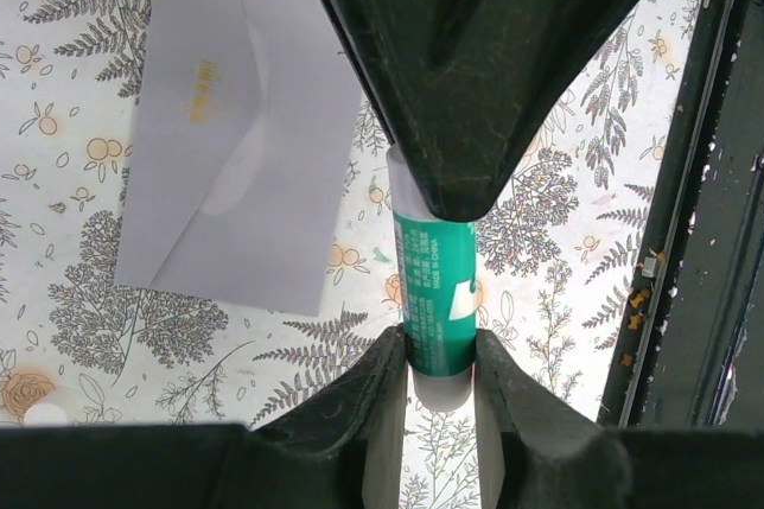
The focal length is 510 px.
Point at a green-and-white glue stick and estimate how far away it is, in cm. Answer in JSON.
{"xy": [437, 247], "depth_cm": 11.3}
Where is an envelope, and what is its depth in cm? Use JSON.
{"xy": [252, 91], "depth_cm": 27.3}
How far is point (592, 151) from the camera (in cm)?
32.0
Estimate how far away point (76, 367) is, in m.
0.28
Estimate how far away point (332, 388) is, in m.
0.10
